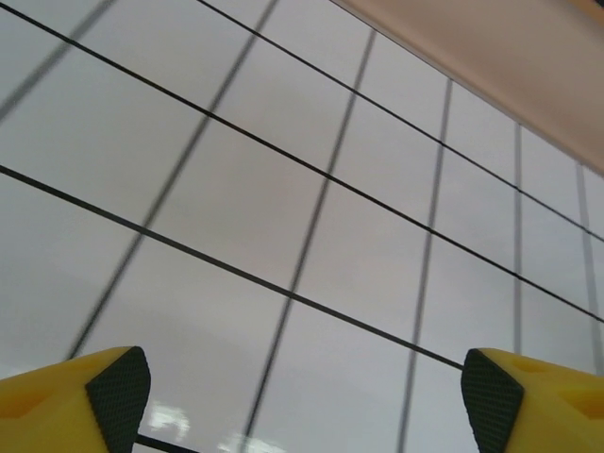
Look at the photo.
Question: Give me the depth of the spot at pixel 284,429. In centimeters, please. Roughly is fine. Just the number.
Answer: 21

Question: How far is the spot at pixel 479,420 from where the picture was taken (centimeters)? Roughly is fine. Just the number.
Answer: 8

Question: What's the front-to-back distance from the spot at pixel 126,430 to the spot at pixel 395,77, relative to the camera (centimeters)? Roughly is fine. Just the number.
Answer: 28

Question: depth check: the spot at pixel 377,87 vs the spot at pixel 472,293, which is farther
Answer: spot at pixel 377,87

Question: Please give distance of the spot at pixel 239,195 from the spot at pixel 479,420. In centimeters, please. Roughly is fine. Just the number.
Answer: 20

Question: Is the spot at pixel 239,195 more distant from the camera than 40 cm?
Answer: No.

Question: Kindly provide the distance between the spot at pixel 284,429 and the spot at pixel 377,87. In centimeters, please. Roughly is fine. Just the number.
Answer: 30

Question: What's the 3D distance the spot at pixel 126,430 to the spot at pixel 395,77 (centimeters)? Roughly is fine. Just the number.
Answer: 37

